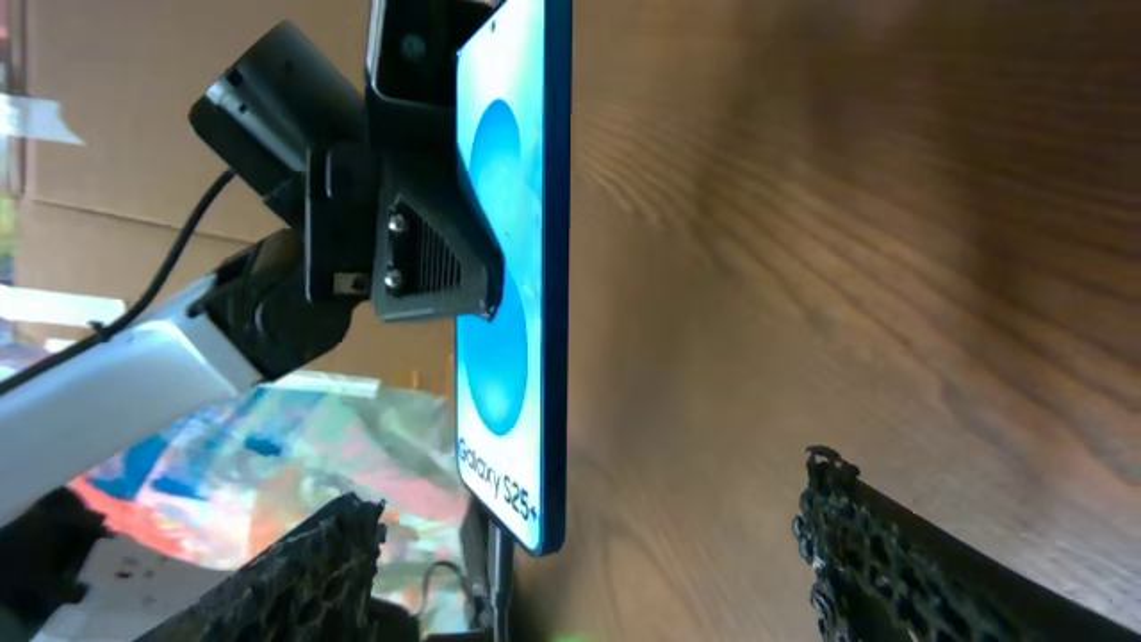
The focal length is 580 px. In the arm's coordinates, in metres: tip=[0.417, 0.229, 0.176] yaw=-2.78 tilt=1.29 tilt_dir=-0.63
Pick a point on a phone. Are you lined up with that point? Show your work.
Phone: pixel (512, 74)
Spot straight below the gripper: (1124, 584)
Error right in the picture: about -0.010 m
Error up in the picture: about 0.118 m
Picture right, in the arm's axes = (cos(yaw), sin(yaw)) = (cos(-2.78), sin(-2.78)) = (-0.935, -0.354)
Picture up, in the arm's axes = (-sin(yaw), cos(yaw)) = (0.354, -0.935)
Move = error right * picture right + error up * picture up = -0.010 * (-0.935, -0.354) + 0.118 * (0.354, -0.935) = (0.051, -0.107) m
Goal = tip + move = (0.417, 0.229) + (0.051, -0.107) = (0.468, 0.122) m
Length of the move = sqrt(0.051^2 + (-0.107)^2) = 0.119 m
Lined up (within 0.02 m)? 0.119 >= 0.02, so no
